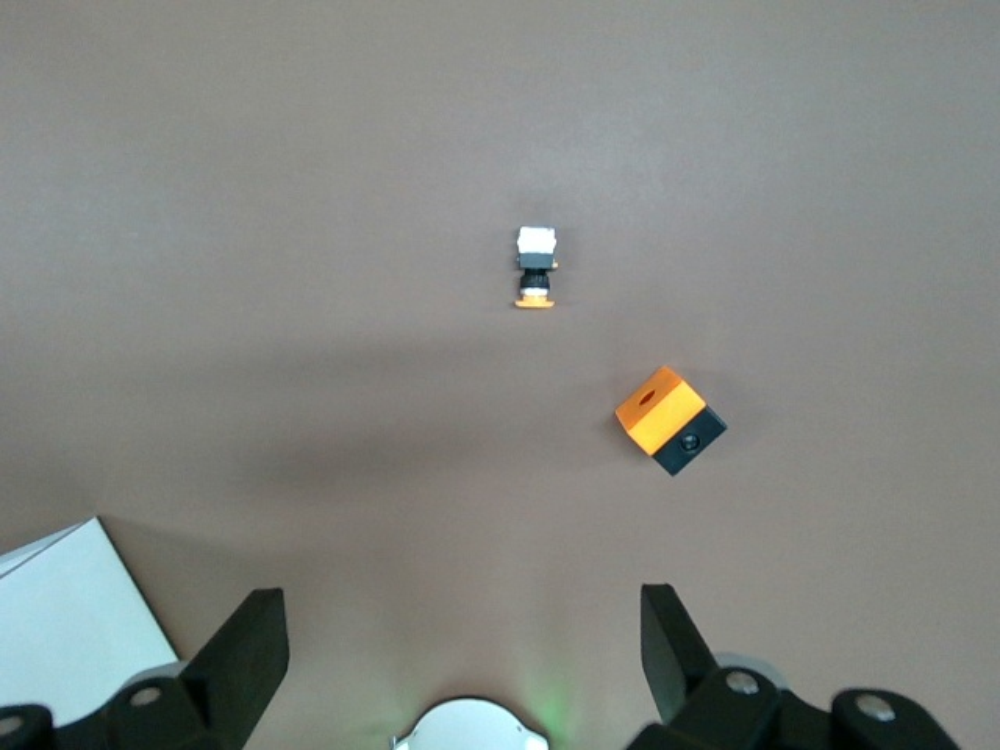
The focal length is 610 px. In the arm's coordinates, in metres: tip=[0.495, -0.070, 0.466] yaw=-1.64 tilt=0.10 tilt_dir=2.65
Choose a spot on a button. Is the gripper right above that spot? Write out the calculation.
Button: pixel (667, 421)
Where the gripper would land: (506, 342)
Offset right in the image ≈ 0.151 m
Offset up in the image ≈ -0.063 m
Image right, in the arm's axes = (cos(yaw), sin(yaw)) = (cos(-1.64), sin(-1.64)) = (-0.069, -0.998)
Image up, in the arm's axes = (-sin(yaw), cos(yaw)) = (0.998, -0.069)
Move = offset right * image right + offset up * image up = 0.151 * (-0.069, -0.998) + (-0.063) * (0.998, -0.069) = (-0.073, -0.146) m
Goal = tip + move = (0.495, -0.070) + (-0.073, -0.146) = (0.422, -0.216) m
Length of the move = sqrt((-0.073)^2 + (-0.146)^2) = 0.163 m
Lined up (within 0.02 m)? 0.163 >= 0.02, so no
